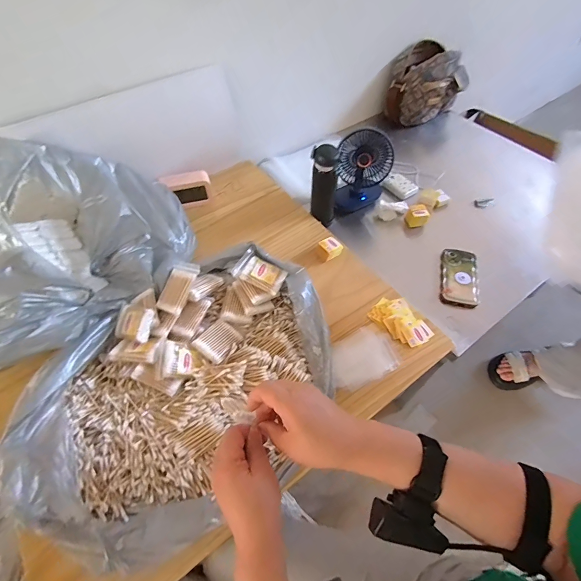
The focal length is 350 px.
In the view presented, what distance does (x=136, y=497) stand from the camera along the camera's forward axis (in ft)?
1.64

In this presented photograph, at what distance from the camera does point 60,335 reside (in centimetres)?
52.1

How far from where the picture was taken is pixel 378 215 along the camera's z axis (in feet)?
3.23

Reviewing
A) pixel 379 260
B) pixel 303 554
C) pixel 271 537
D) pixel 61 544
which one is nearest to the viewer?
pixel 271 537

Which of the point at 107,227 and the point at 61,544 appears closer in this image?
the point at 61,544

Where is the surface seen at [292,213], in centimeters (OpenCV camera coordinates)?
(0.5, -21.1, 94.6)

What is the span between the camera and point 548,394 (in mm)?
1185

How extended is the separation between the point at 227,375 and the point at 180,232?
35.2 cm

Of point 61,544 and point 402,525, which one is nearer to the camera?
point 402,525

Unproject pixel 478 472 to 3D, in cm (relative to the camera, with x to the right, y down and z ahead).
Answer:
(19.1, 18.5, 35.2)

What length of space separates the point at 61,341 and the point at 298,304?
37.3 centimetres

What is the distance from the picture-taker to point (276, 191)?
957 mm

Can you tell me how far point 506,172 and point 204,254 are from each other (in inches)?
45.41

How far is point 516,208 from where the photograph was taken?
1325 millimetres

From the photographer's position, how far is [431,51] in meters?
1.23

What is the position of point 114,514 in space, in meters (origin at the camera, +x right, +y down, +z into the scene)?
(-0.244, 0.311, 0.480)

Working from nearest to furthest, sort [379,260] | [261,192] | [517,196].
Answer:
[261,192]
[379,260]
[517,196]

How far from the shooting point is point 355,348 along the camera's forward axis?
65.5cm

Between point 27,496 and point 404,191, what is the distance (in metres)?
1.04

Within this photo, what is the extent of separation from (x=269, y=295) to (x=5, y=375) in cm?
51.0

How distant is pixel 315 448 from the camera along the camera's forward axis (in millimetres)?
356

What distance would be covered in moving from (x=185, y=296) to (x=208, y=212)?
0.42m

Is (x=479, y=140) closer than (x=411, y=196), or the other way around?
(x=411, y=196)
